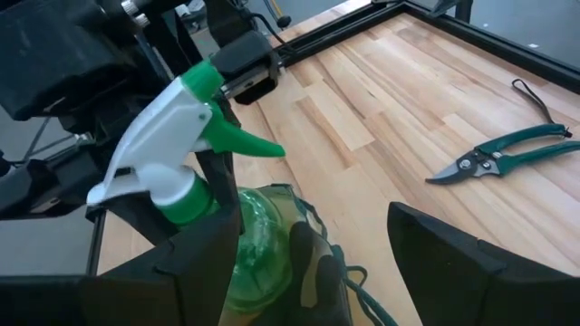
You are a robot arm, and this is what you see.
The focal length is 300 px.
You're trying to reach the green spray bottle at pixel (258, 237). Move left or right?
Left, I think.

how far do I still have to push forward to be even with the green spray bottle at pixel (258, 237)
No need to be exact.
0.07m in the pointing direction.

